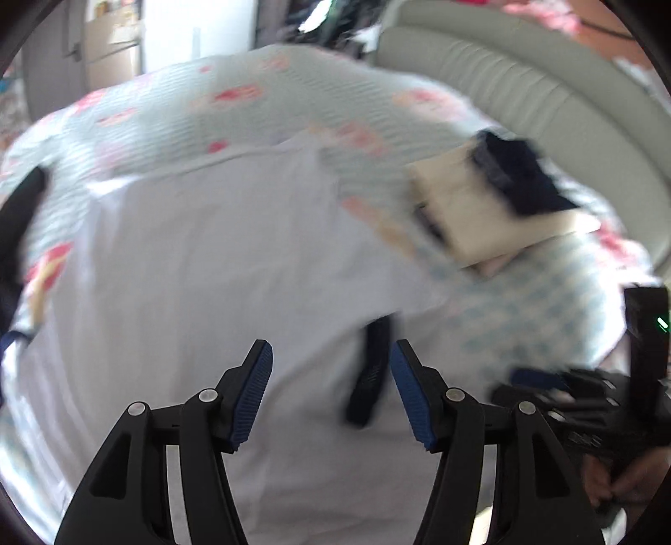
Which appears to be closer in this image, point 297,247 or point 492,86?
point 297,247

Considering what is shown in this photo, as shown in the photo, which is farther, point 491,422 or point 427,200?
point 427,200

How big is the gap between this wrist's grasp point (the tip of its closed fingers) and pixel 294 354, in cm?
6.2

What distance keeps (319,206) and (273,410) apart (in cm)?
21.9

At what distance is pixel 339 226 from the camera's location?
0.27 metres

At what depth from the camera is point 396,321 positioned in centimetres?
21.0

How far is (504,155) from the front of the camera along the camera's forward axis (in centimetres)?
23.4

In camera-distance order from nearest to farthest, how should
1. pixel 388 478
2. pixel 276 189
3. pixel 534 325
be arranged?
1. pixel 388 478
2. pixel 534 325
3. pixel 276 189

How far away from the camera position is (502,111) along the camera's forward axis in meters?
0.51

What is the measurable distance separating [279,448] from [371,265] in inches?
7.02

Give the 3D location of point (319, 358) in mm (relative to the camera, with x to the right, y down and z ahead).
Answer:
(-8, 59, 184)

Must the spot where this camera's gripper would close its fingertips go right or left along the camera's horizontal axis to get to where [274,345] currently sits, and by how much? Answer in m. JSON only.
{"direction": "left", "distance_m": 0.041}

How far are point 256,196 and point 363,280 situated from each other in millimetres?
163

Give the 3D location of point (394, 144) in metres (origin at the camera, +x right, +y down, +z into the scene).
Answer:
(0.122, -0.252, 0.430)

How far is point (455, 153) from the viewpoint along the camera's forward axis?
1.013 ft

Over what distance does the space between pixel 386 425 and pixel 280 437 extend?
70 mm

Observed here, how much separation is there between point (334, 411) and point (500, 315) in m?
0.18

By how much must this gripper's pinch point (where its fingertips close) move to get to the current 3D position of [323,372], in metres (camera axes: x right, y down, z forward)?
(-0.004, 0.033, 0.046)

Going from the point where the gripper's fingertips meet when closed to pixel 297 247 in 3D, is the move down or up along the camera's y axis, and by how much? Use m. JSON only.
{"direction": "up", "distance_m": 0.064}

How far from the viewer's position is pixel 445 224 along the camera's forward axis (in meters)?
0.26

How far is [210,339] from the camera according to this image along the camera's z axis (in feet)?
0.58

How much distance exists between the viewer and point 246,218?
26.2cm

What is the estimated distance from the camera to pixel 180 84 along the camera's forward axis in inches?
20.62

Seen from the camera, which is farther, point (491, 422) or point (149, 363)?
point (149, 363)

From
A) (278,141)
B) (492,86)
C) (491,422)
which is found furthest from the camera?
(492,86)

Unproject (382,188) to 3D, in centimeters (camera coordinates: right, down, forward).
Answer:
(7.4, -12.5, 34.1)

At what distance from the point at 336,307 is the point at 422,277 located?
0.299ft
